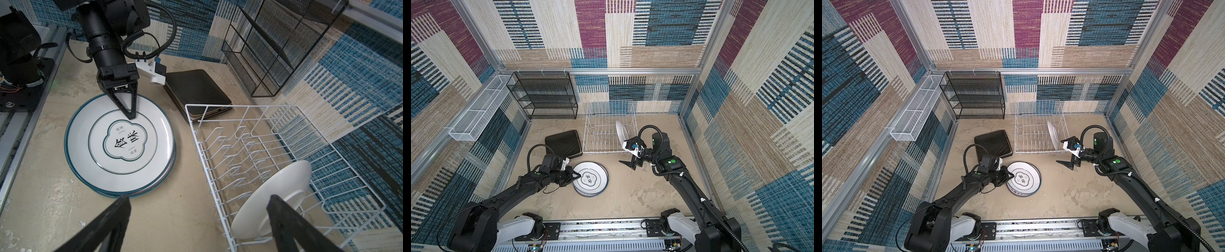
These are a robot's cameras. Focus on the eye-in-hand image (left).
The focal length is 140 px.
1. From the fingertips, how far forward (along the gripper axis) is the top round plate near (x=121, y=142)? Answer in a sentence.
Counting only the direction the gripper points, the top round plate near (x=121, y=142) is ahead of the jaw tips by 20.8 centimetres.
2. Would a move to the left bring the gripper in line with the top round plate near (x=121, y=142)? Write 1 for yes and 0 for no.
1
